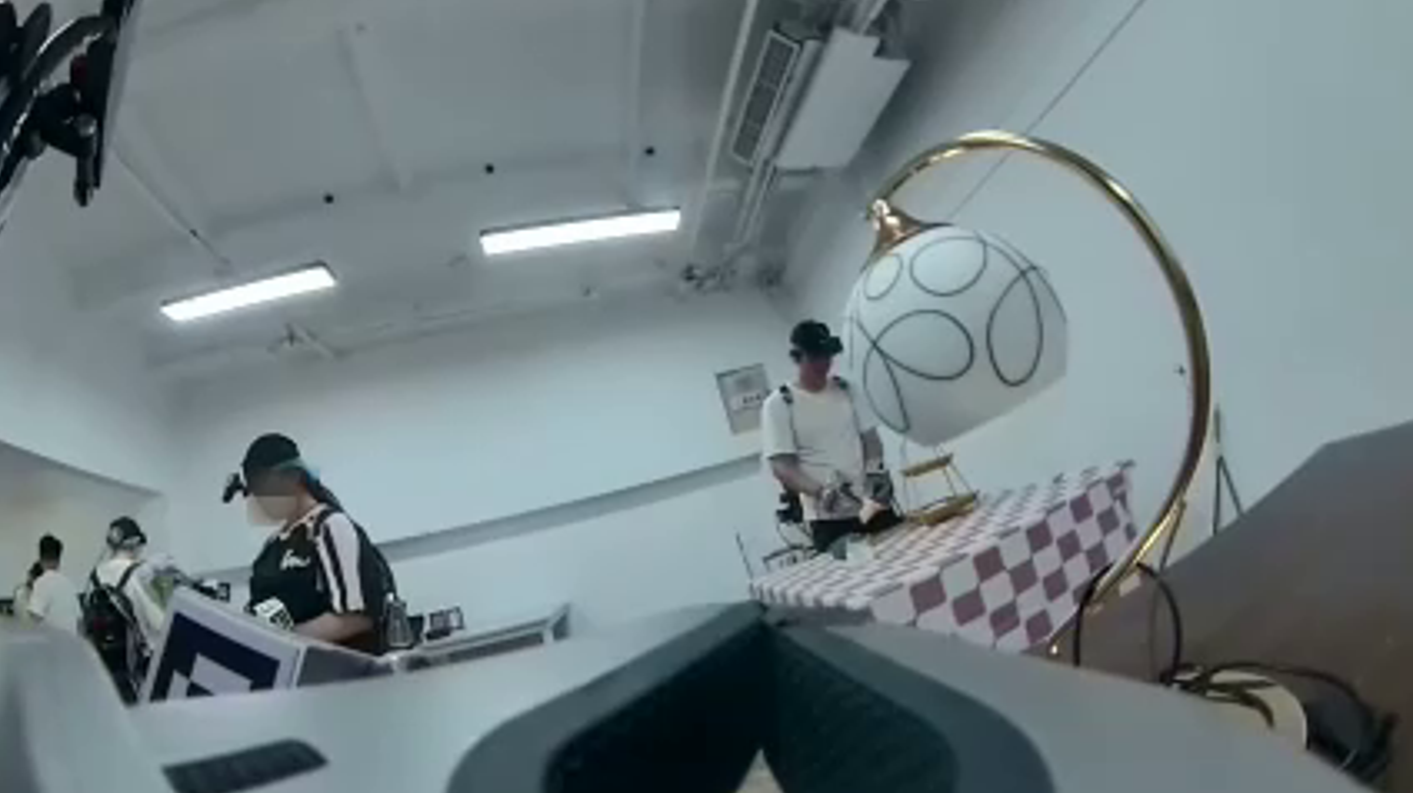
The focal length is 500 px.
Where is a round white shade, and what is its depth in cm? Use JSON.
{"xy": [954, 331], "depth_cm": 23.2}
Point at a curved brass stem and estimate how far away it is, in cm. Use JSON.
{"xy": [881, 211], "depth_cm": 31.3}
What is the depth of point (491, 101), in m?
2.378
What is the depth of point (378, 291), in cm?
311.0
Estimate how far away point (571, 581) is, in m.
3.291
